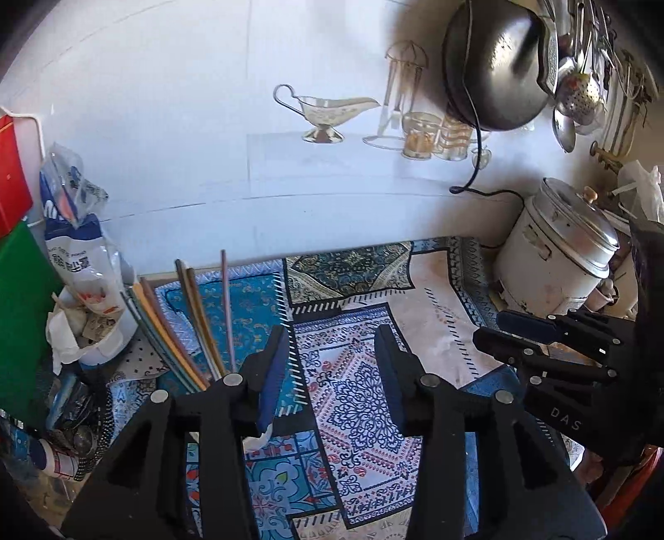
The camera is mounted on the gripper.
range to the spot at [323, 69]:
23.2 centimeters
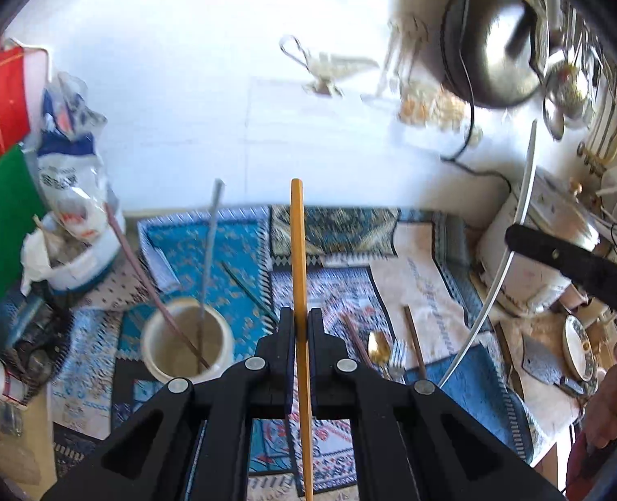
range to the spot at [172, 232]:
38.9 centimeters
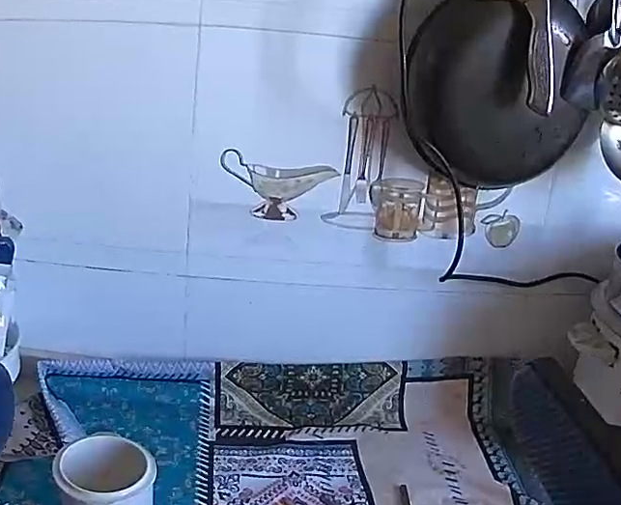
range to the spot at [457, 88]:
56.7 centimeters
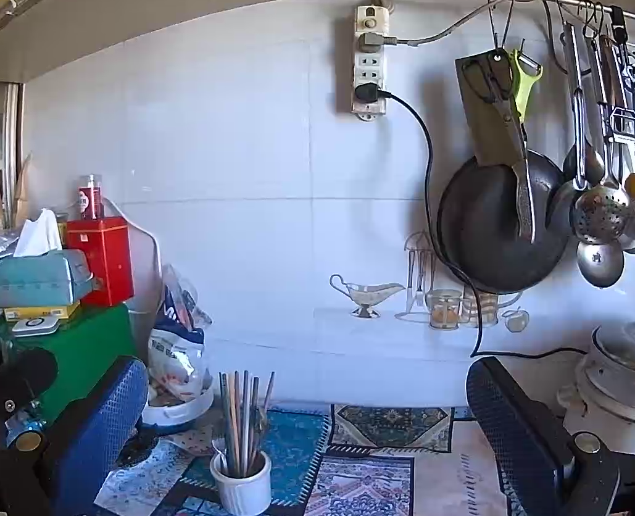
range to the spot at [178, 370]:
66.0 centimeters
